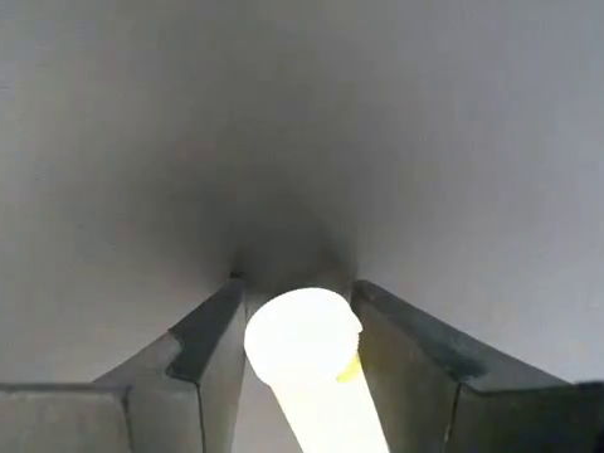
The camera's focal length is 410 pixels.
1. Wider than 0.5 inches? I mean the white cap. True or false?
True
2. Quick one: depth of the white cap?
3.6 inches
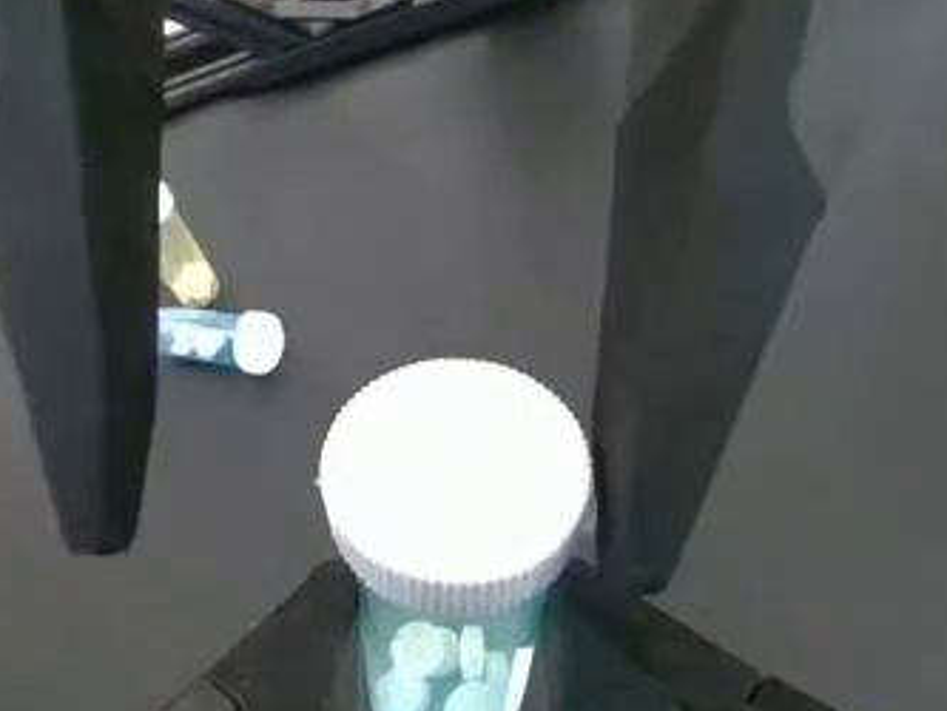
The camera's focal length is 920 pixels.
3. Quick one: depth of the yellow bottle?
17.4 inches
